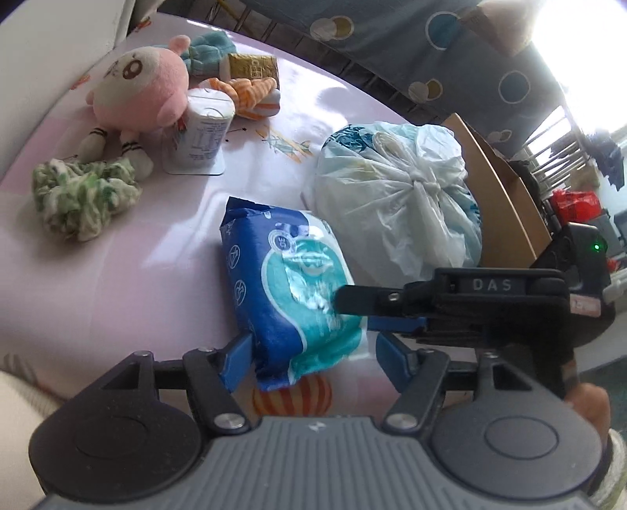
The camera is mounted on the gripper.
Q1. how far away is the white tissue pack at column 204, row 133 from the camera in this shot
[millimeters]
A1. roughly 213 millimeters

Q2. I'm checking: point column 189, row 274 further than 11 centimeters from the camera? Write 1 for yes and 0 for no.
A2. 1

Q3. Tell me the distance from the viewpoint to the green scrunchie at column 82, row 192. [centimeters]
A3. roughly 13.6 centimeters

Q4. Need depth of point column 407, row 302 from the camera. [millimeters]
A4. roughly 156 millimeters

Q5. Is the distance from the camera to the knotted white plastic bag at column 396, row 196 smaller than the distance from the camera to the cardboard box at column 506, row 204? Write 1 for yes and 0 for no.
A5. 1

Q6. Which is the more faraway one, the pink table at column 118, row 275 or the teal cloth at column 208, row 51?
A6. the teal cloth

